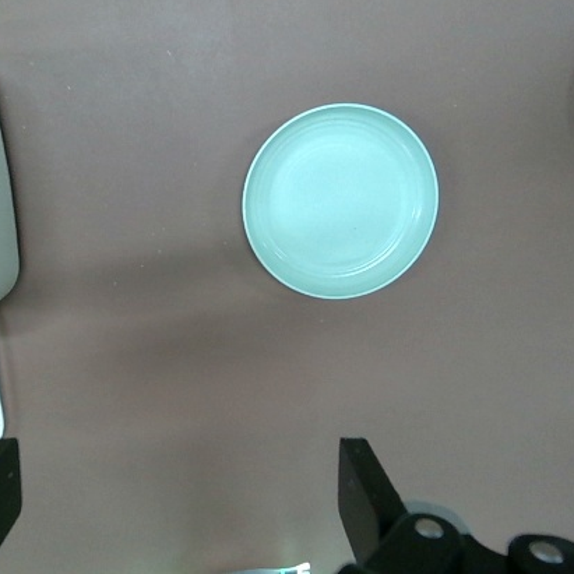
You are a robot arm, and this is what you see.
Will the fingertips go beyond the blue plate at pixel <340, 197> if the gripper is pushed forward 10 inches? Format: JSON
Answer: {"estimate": false}
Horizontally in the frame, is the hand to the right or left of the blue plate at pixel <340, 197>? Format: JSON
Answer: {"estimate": "left"}
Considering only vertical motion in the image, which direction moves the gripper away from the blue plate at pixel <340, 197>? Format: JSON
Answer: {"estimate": "down"}
